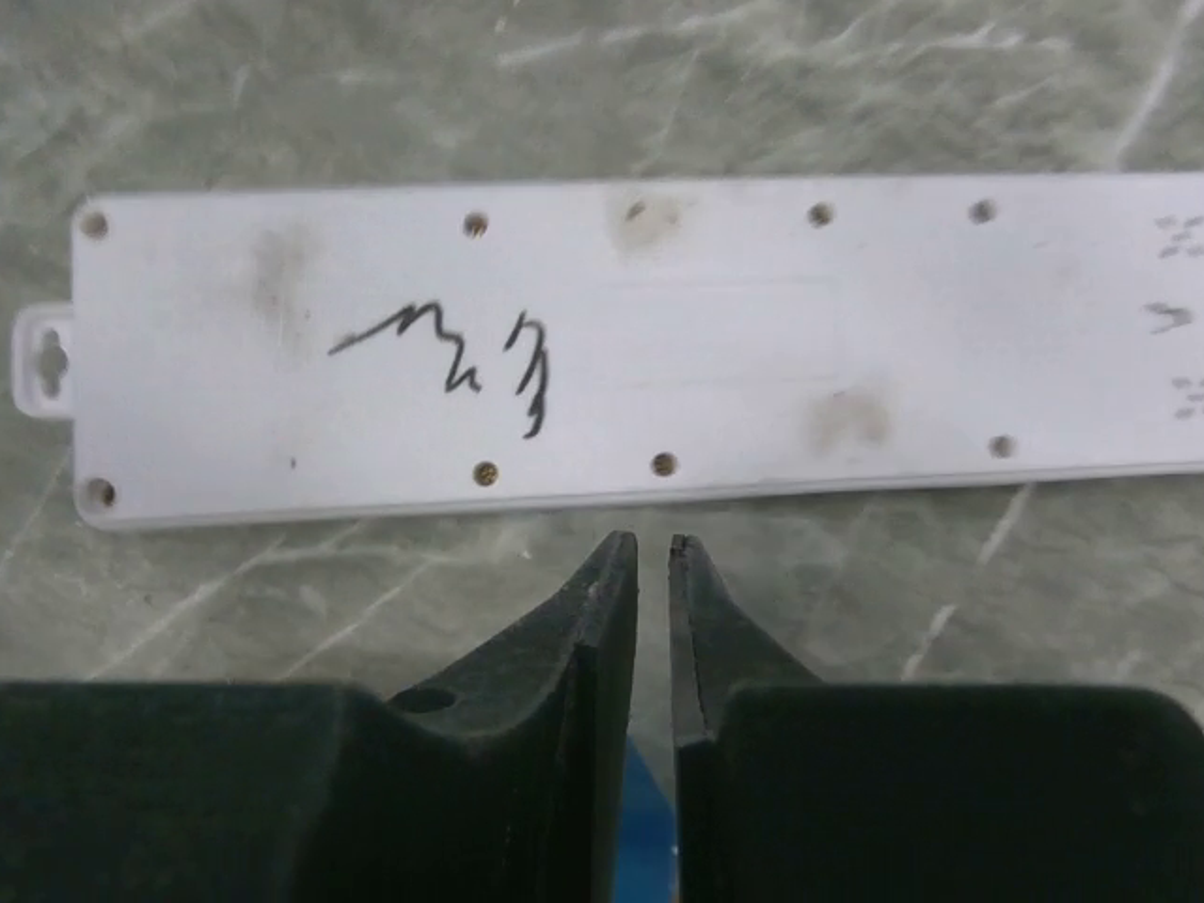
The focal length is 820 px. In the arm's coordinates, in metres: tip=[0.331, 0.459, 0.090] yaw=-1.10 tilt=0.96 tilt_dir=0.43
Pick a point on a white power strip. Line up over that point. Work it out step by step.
White power strip: at (454, 347)
Where the gripper would land: (647, 539)
Error right in the picture: about -0.047 m
Error up in the picture: about 0.045 m
Picture right, in the arm's axes = (cos(yaw), sin(yaw)) = (cos(-1.10), sin(-1.10)) = (0.454, -0.891)
Picture up, in the arm's axes = (-sin(yaw), cos(yaw)) = (0.891, 0.454)
Move = error right * picture right + error up * picture up = -0.047 * (0.454, -0.891) + 0.045 * (0.891, 0.454) = (0.019, 0.062) m
Goal = tip + move = (0.331, 0.459) + (0.019, 0.062) = (0.350, 0.521) m
Distance to move = sqrt(0.019^2 + 0.062^2) = 0.065 m
Lined up already (within 0.02 m)? 0.065 >= 0.02, so no
